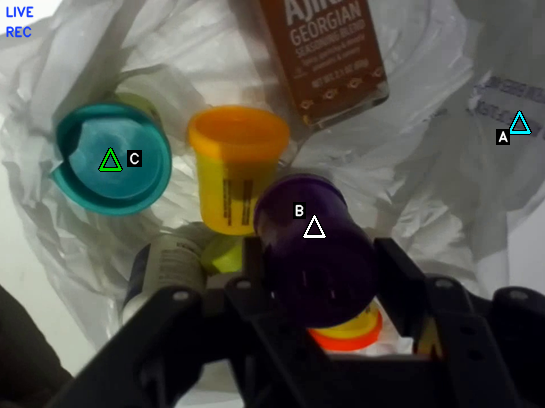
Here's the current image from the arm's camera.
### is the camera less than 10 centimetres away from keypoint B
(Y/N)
N

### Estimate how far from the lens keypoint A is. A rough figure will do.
roughly 20 centimetres

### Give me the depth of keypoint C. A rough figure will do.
roughly 18 centimetres

